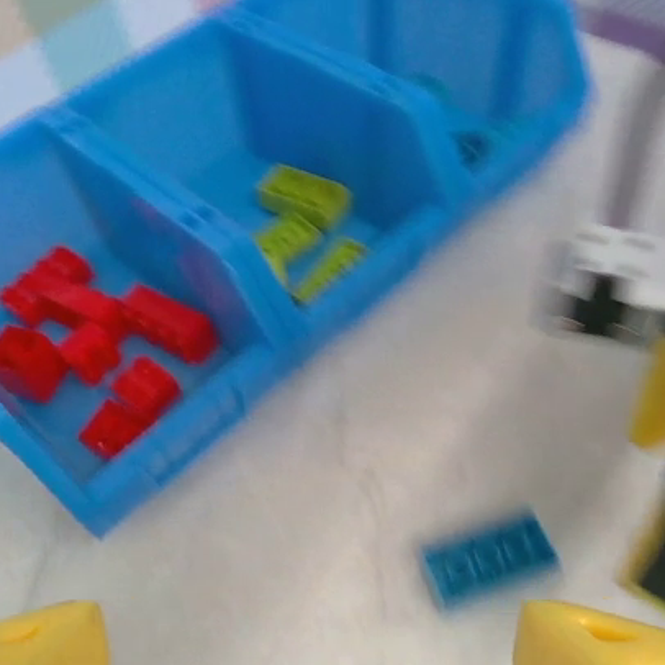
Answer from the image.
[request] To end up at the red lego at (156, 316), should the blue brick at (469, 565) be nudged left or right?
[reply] left
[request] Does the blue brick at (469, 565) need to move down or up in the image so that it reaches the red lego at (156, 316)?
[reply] up
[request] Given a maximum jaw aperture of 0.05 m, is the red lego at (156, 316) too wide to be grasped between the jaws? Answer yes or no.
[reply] no
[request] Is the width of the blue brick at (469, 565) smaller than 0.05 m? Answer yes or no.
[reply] yes
